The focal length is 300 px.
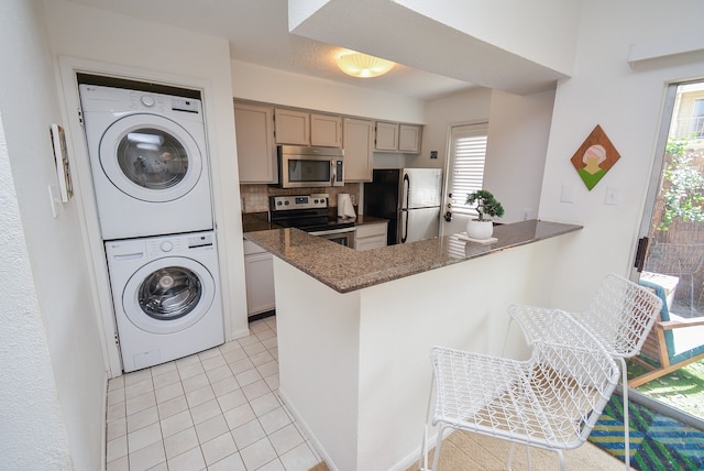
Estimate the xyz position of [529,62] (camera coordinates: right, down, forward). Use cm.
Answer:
(97, -95, 164)

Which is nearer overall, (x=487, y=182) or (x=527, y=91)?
(x=527, y=91)

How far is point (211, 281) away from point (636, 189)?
2970mm

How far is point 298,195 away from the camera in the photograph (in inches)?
138

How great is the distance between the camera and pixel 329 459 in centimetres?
150

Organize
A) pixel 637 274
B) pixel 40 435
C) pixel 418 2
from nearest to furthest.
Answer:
1. pixel 40 435
2. pixel 418 2
3. pixel 637 274

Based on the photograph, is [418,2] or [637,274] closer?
[418,2]

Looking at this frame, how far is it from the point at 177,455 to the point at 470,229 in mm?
1973

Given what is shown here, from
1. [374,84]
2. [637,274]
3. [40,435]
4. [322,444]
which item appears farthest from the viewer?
[374,84]

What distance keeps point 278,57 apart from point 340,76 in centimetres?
72

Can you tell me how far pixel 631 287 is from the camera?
1.58m

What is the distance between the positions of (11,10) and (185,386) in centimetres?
213

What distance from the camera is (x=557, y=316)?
1367 millimetres

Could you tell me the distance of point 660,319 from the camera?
6.10 ft

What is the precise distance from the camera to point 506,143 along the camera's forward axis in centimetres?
258

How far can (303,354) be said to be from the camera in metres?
1.62

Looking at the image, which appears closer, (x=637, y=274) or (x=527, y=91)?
(x=637, y=274)

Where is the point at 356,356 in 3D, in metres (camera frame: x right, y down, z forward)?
(0.02, 0.48, 1.20)

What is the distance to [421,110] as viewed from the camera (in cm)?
415

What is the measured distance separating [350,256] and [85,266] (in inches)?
71.4

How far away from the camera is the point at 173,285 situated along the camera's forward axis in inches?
94.1

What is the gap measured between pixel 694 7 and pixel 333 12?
1.86m

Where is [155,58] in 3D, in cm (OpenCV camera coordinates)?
(-133, -120, 203)
